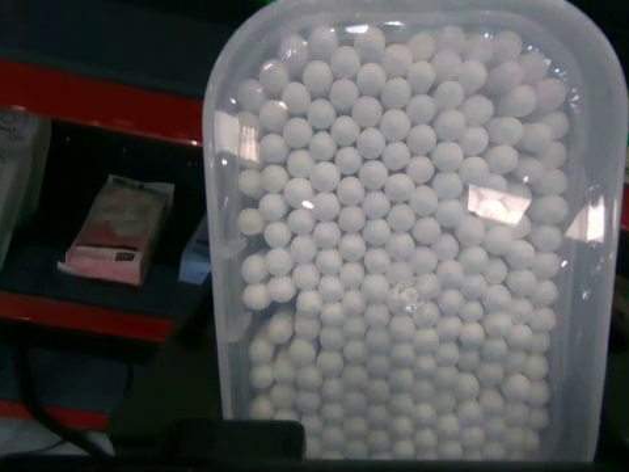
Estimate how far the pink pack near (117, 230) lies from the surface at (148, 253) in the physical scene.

0.065 m

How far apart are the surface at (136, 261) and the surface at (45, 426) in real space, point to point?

0.480 m

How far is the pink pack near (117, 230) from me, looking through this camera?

0.735 m

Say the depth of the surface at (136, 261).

0.697 m

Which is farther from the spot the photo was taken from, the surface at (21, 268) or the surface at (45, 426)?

The surface at (45, 426)

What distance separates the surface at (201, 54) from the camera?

0.399 m

